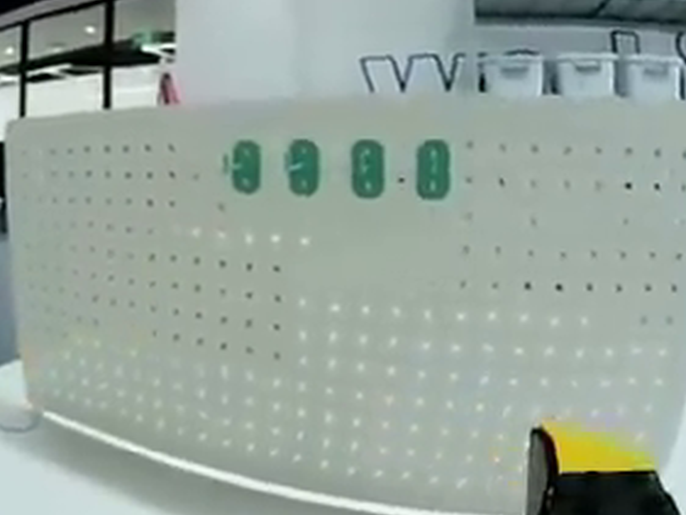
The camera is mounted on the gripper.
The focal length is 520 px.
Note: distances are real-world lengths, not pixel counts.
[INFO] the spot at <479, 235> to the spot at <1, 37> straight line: 520.5 centimeters
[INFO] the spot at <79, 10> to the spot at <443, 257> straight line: 448.8 centimeters
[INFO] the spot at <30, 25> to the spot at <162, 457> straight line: 479.2 centimeters
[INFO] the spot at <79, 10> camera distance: 363.2 centimeters
